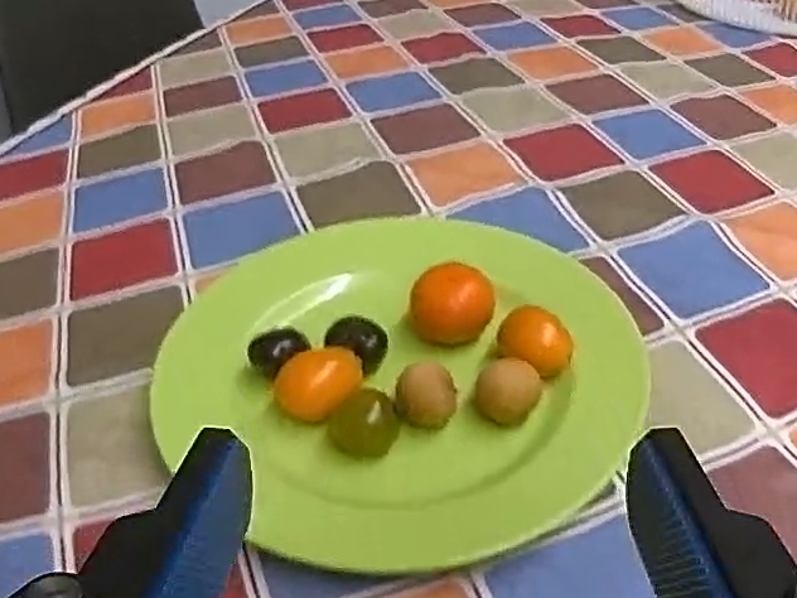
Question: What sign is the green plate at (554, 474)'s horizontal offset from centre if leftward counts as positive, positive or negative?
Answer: negative

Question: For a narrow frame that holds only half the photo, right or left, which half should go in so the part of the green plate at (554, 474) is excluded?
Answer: left

